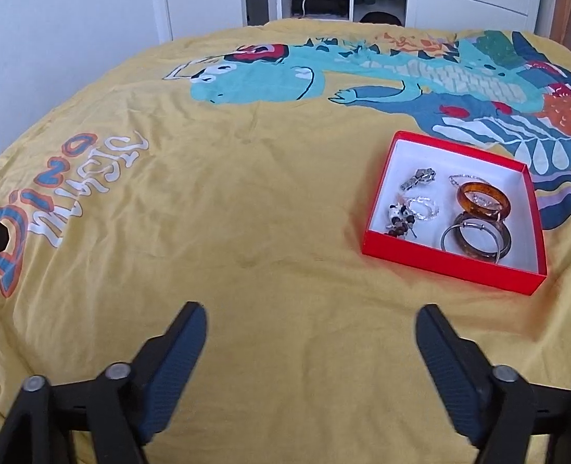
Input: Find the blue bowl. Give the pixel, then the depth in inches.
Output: Not visible.
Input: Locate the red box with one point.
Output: (452, 267)
